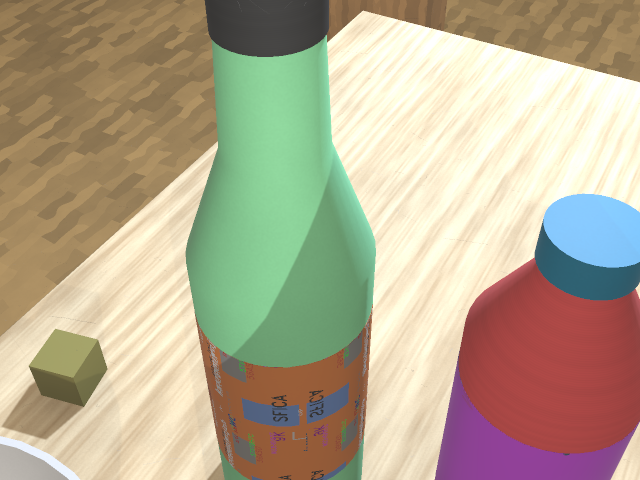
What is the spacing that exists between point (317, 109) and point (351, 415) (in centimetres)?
12.4

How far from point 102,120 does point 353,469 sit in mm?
1622

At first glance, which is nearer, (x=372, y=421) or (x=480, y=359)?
(x=480, y=359)

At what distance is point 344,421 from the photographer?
27.2 centimetres

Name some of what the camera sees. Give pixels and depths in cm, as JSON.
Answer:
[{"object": "cube", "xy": [68, 367], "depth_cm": 35.1}]

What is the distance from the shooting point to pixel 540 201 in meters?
0.468

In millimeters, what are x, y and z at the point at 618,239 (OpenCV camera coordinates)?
(81, 0, 209)

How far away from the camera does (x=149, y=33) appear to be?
2.092 meters

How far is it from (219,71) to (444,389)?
8.99 inches

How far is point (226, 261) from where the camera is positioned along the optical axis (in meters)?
0.218

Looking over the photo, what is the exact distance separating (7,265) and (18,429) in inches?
46.76

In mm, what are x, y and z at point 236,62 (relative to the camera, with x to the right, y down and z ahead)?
(-20, -42, 183)

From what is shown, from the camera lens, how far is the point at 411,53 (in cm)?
59.6

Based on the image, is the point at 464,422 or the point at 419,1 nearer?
the point at 464,422

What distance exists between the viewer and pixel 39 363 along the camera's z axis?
352 millimetres

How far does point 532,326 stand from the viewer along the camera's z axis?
22.3 cm

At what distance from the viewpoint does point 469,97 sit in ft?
1.808

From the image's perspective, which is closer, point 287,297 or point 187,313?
point 287,297
